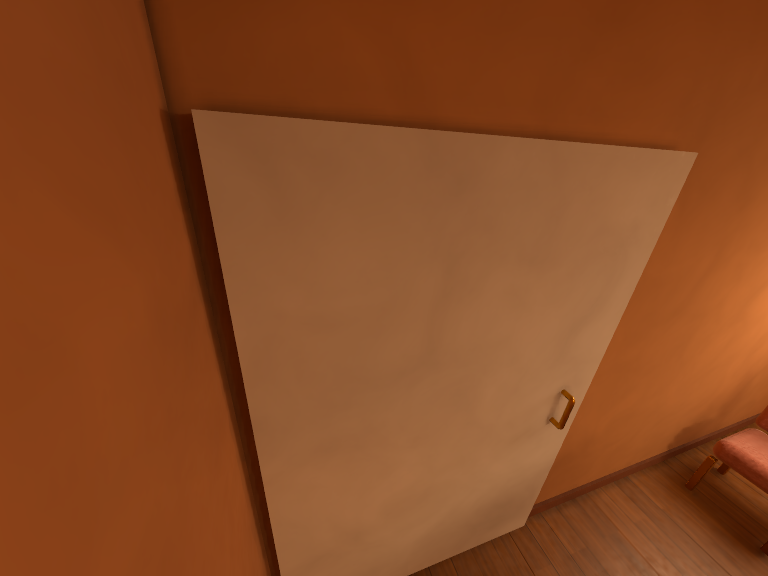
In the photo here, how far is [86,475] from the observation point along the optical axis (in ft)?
0.824

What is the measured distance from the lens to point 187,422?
491 millimetres

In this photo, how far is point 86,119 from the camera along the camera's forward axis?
0.298 meters

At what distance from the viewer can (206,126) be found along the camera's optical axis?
518mm

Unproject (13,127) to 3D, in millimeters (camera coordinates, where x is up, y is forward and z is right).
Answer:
(115, 212, -265)

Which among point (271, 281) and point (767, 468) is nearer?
point (271, 281)

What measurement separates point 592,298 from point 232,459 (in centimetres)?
127.2

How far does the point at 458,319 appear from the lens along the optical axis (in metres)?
0.913

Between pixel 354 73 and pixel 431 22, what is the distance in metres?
0.193

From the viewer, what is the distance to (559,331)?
110.8cm

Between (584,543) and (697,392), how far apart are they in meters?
1.263

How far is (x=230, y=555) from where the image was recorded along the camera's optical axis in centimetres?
67.6

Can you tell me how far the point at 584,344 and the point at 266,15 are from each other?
141.5 cm

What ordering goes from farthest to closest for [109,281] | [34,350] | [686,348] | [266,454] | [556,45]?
1. [686,348]
2. [266,454]
3. [556,45]
4. [109,281]
5. [34,350]

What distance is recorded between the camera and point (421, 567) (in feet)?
5.325

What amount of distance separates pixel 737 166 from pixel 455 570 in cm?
233.6

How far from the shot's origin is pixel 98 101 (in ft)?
1.057

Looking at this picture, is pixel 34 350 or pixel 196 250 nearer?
pixel 34 350

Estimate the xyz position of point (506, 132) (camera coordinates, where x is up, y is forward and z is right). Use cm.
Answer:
(40.5, 77.2, 31.9)

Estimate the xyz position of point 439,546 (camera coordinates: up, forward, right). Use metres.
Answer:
(-1.378, 1.582, 0.296)

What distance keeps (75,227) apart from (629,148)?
1.183 metres

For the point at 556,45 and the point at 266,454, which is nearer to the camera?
the point at 556,45

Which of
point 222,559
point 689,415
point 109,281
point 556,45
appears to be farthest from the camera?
point 689,415
